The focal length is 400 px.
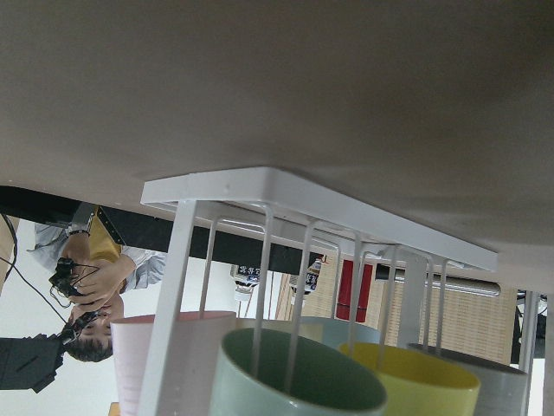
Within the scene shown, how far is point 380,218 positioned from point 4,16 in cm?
17.0

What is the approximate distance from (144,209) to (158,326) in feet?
0.953

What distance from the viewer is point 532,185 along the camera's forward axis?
4.91 inches

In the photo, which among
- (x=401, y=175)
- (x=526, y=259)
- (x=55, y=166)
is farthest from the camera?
(x=526, y=259)

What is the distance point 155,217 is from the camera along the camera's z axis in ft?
1.830

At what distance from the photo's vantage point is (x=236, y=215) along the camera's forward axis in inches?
11.78

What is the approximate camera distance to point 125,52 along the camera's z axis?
0.085 meters

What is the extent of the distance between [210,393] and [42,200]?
0.416 m

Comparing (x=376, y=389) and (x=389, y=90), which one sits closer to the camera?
(x=389, y=90)

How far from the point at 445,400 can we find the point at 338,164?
0.127 m

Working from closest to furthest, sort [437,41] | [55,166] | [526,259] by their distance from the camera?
[437,41], [55,166], [526,259]

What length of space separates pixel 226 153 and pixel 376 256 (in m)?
0.253

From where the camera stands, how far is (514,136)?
0.092 m

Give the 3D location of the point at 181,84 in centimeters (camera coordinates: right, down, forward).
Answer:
(-2.3, -3.0, 9.7)

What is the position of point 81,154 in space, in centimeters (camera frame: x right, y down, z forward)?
(-10.0, -2.8, 20.6)

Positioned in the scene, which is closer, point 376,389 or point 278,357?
point 376,389

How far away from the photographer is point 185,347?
21.6 cm

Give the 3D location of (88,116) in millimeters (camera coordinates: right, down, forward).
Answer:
(-64, -32, 137)

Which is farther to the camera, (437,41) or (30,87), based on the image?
(30,87)

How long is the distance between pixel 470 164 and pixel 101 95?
10.7cm

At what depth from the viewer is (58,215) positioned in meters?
0.534

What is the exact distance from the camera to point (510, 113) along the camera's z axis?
8.1cm

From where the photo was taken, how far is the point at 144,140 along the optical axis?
155 millimetres
